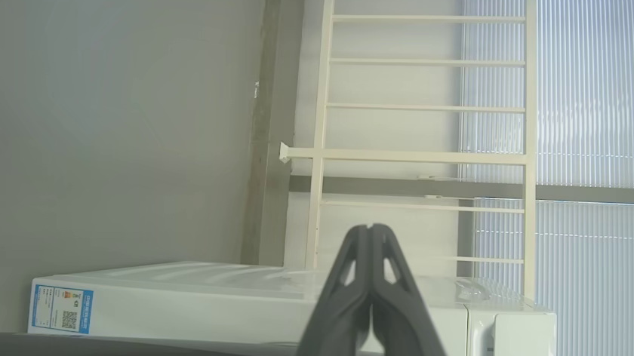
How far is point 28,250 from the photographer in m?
0.626

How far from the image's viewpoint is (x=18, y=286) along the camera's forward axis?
2.004 feet

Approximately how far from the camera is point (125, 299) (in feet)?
1.815

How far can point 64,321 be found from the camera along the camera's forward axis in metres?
0.564
